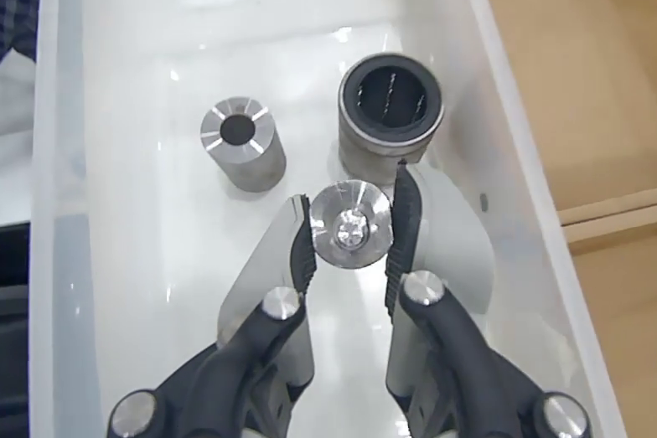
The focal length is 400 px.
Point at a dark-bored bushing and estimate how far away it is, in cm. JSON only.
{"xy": [388, 107], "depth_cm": 21.6}
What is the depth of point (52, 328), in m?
0.134
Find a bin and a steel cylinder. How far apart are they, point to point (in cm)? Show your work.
Bin: pixel (46, 242), depth ≈ 14.1 cm
Steel cylinder: pixel (244, 148), depth ≈ 20.2 cm
Gap across the image ≈ 6.7 cm
Depth gap = 20.2 - 14.1 = 6.1 cm
Distance = √(gap across the image² + depth gap²) = √(6.7² + 6.1²) = 9.1 cm
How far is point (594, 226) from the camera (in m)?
0.182
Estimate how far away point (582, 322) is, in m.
0.142
